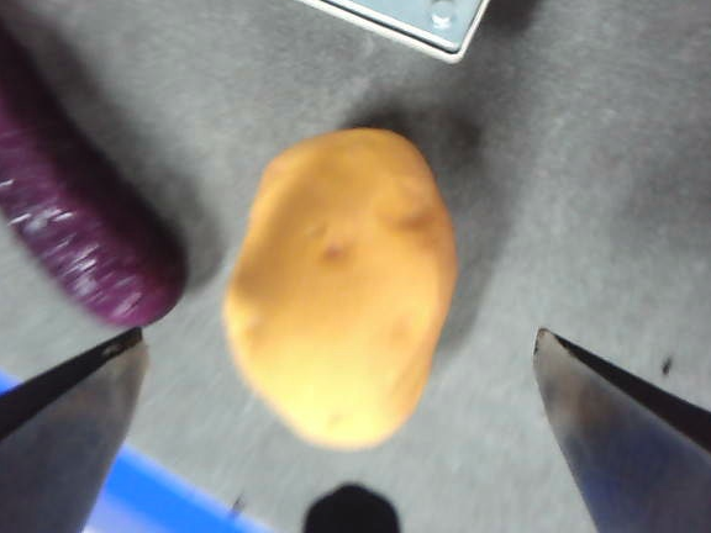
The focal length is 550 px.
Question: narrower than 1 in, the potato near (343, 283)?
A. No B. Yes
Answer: A

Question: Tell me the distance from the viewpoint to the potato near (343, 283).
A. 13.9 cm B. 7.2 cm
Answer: A

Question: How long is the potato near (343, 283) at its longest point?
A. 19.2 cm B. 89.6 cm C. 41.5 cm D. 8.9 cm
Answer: D

